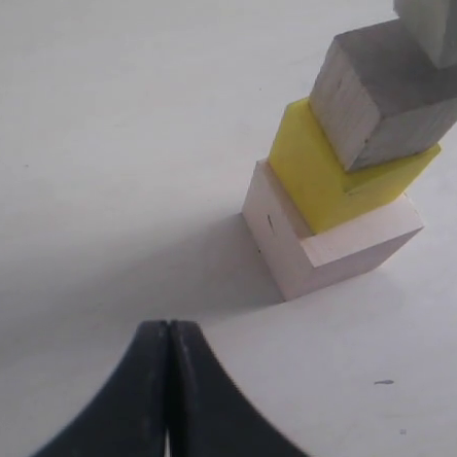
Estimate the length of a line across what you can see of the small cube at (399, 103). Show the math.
Actual size ≈ 7.1 cm
Edges: (360, 29), (424, 150)
Apparent size = √((424 − 360)² + (150 − 29)²) = 137 px
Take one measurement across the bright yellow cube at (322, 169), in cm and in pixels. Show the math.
Actual size ≈ 8.1 cm
Edges: (271, 151), (397, 196)
Apparent size = √((397 − 271)² + (196 − 151)²) = 134 px
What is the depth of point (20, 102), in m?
0.455
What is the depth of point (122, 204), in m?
0.412
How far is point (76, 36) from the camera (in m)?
0.489
